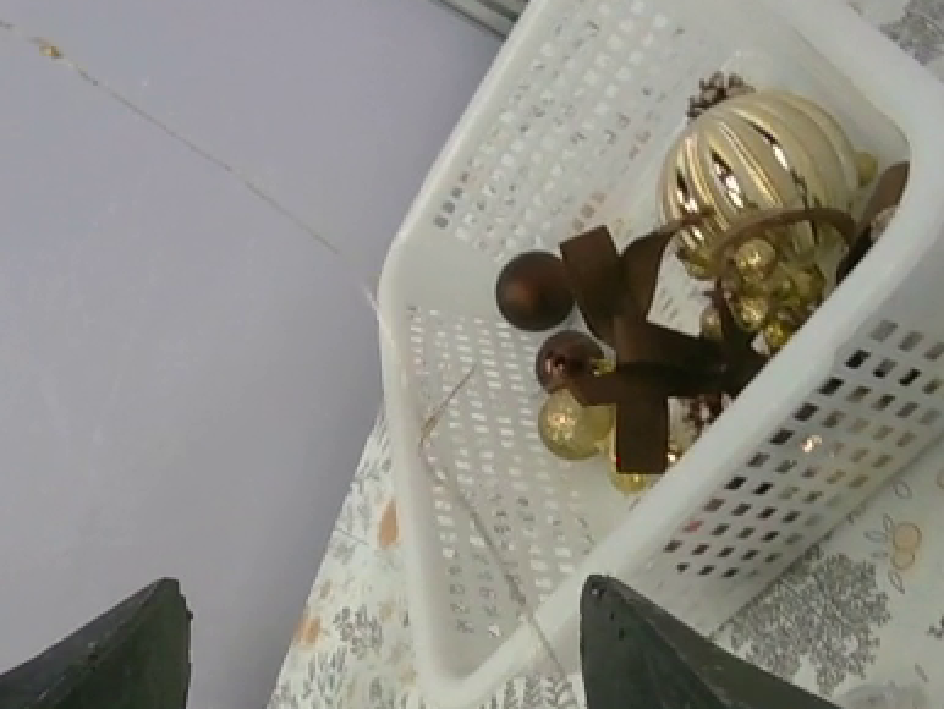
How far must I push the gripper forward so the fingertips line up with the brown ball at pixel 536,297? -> Close to 35.2 centimetres.
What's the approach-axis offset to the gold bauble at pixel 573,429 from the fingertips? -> Something like 24.4 centimetres.
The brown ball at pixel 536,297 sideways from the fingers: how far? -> Just about 8.7 centimetres right.
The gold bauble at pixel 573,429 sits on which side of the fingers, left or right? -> From what I can see, right.
